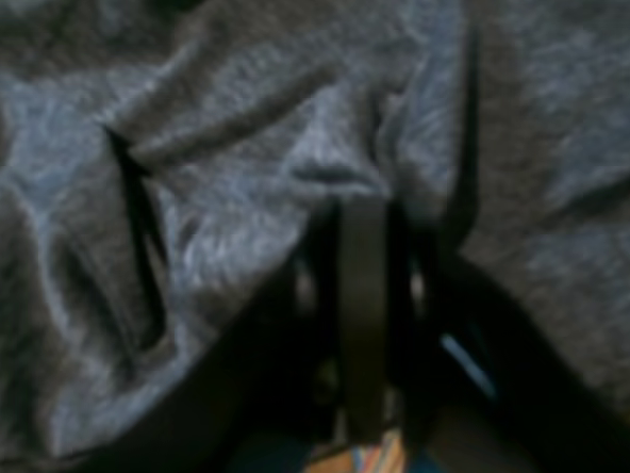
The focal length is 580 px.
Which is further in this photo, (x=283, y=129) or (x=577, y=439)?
(x=283, y=129)

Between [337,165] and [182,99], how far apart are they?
0.06 meters

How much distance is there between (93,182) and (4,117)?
1.54 inches

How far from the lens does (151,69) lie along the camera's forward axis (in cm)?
19.2

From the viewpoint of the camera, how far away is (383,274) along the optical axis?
3.48 inches

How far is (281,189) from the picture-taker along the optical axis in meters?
0.15

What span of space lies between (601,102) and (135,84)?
13.8 centimetres

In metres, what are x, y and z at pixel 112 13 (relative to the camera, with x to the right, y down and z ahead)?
(-0.062, -0.069, 0.196)

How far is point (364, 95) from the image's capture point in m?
0.16

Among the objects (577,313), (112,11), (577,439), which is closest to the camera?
(577,439)

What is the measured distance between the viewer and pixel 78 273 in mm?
155

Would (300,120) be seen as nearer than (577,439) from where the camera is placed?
No

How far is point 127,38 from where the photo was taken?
0.644 ft

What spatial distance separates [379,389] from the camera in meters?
0.09

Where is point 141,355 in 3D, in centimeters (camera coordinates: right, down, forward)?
(-4.2, 3.0, 14.8)

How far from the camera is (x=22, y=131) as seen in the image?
0.17 meters

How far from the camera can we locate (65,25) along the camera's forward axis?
200 mm

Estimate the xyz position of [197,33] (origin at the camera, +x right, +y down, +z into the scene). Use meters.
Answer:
(-0.036, -0.063, 0.191)

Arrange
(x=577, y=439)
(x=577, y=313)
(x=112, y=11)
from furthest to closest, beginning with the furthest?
1. (x=112, y=11)
2. (x=577, y=313)
3. (x=577, y=439)

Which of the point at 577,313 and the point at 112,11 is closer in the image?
the point at 577,313

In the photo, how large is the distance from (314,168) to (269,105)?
0.108 ft

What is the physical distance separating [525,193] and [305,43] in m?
0.08

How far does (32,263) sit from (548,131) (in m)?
0.14
